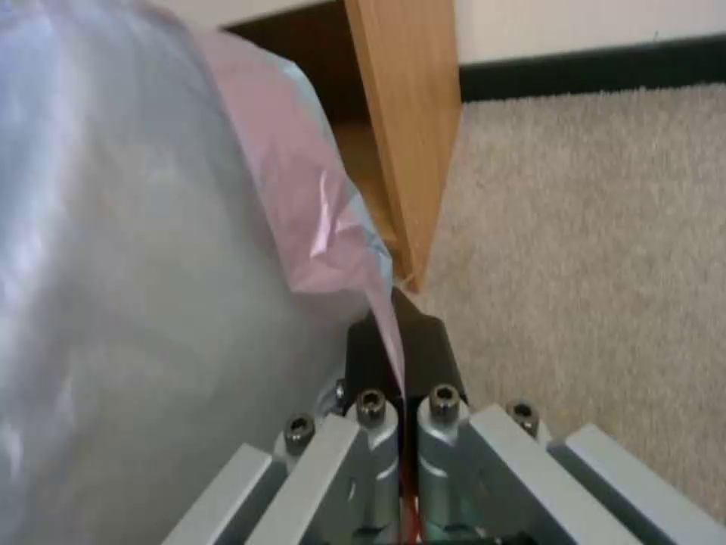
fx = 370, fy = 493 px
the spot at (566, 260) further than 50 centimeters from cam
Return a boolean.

false

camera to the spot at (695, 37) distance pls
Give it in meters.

0.461 meters

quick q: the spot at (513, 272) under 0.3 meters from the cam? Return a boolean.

false

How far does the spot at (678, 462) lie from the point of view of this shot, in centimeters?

30.7 centimeters

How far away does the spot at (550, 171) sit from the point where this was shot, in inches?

19.8 inches

